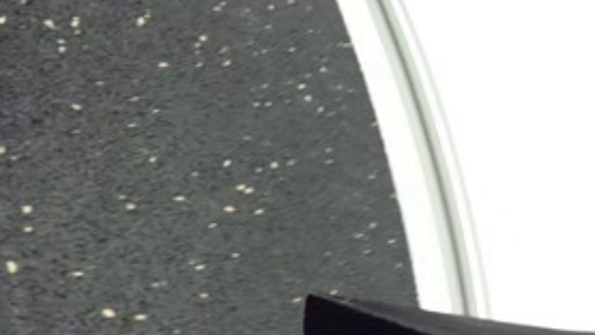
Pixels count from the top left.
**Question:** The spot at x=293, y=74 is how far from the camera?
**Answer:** The camera is 41cm from the spot at x=293, y=74.

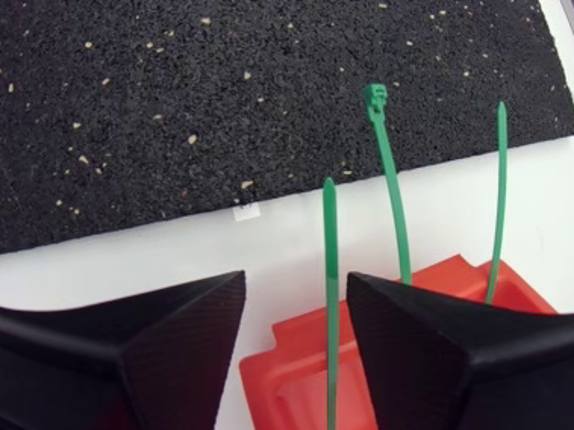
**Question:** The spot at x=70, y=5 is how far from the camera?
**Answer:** The camera is 16cm from the spot at x=70, y=5.

